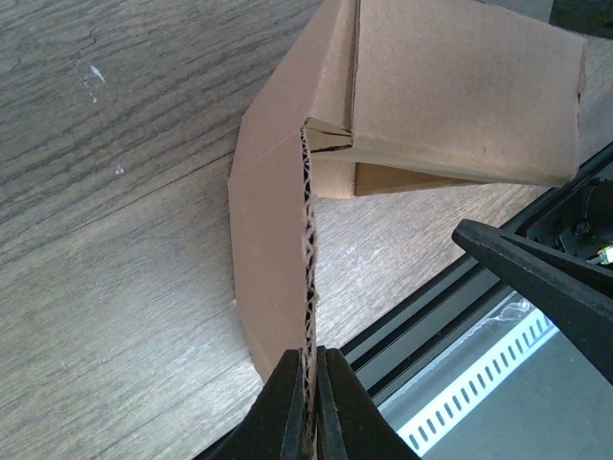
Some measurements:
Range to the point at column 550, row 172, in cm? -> About 12.5 cm.
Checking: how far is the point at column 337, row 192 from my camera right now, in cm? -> About 29.7 cm.
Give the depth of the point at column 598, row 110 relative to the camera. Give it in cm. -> About 40.2 cm.
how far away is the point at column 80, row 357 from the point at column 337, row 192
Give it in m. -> About 0.214 m.
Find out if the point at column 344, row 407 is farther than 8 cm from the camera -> No.
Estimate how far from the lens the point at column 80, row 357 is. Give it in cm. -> About 24.5 cm.
